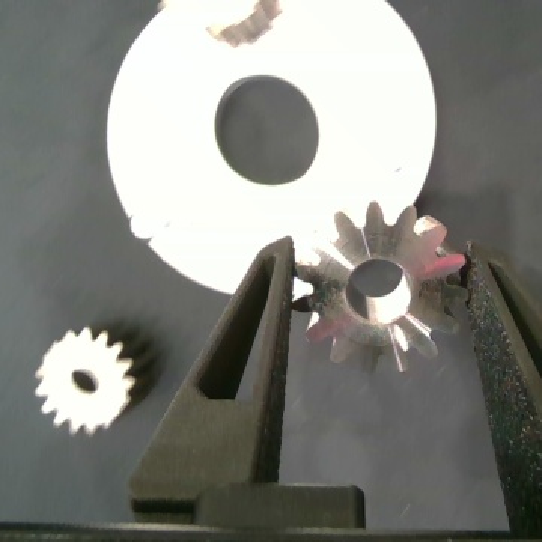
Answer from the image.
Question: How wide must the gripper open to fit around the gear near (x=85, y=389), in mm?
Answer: I'd put it at 39 mm.

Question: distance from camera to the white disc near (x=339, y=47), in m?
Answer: The camera is 0.194 m from the white disc near (x=339, y=47).

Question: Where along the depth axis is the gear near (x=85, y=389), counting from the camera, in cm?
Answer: About 20.6 cm.

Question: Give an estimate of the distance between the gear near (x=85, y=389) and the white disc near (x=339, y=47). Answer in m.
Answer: 0.177 m

